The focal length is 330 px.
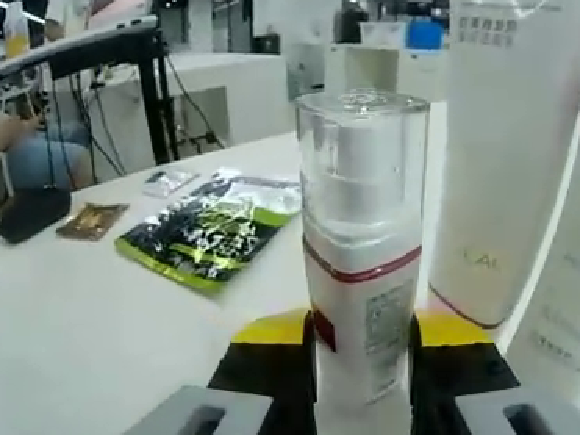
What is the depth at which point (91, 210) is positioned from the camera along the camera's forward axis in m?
0.303

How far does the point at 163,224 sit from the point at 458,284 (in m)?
0.235

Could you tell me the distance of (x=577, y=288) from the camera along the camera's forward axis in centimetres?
6.4

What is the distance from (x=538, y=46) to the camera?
0.200ft

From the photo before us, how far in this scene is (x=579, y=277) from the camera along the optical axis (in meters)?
0.063

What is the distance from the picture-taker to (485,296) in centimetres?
10.6

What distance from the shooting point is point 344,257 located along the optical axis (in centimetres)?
8.1

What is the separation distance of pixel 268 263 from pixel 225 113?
174.0 cm

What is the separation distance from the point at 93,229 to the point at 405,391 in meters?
0.282

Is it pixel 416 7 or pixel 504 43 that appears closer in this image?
pixel 504 43

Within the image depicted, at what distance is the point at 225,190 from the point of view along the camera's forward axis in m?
0.318

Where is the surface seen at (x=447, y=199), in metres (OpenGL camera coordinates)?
(0.058, 0.006, -0.113)

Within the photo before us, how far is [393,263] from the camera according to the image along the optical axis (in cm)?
8.2

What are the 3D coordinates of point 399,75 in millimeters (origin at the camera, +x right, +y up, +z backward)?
(919, 1221, -2555)

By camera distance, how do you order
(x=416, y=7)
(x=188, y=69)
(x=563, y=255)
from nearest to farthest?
(x=563, y=255), (x=188, y=69), (x=416, y=7)

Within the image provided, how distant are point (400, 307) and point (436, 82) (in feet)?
8.622

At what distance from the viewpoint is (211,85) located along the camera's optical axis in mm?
1679

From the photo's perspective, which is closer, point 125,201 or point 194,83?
point 125,201

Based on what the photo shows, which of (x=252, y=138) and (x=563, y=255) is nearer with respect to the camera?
(x=563, y=255)

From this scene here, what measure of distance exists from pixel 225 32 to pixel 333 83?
2646mm

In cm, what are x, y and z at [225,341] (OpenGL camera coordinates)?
(-3.7, -6.7, -16.8)

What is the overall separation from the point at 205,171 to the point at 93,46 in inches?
10.28

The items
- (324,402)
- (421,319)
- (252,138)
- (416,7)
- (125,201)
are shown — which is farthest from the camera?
(416,7)
